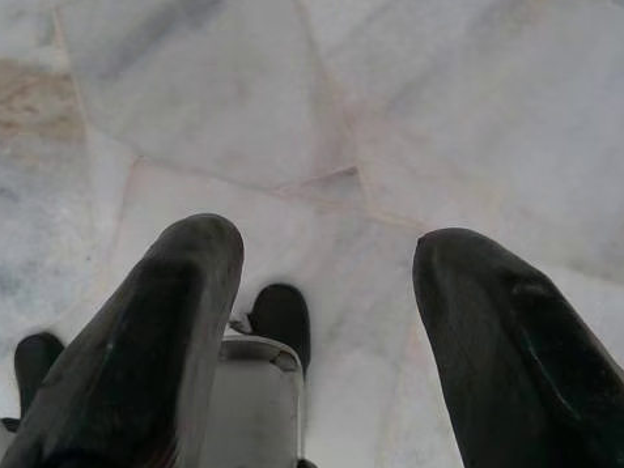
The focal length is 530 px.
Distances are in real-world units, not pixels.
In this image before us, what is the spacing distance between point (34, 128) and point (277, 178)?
13.21 inches

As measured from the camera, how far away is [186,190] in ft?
2.195

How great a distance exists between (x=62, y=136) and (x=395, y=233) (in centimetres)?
45.4

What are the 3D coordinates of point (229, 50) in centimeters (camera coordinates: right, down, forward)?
(-10.8, -24.0, 67.4)

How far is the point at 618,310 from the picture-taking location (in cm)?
64.6

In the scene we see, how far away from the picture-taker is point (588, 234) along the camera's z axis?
0.650m

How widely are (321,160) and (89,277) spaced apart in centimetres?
33.5

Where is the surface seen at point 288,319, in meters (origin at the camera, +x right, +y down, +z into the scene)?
(-0.029, 0.104, 0.639)

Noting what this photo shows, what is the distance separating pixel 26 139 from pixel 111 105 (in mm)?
125

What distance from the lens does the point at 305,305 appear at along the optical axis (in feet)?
2.146

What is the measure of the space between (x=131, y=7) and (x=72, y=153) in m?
0.212

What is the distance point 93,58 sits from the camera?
2.236 ft

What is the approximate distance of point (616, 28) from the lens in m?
0.657

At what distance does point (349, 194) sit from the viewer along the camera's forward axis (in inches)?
26.02

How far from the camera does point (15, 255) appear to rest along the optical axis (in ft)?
2.210

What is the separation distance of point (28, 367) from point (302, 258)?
1.210 ft

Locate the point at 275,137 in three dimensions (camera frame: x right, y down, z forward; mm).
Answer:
(-48, -123, 667)

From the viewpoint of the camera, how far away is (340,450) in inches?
25.64
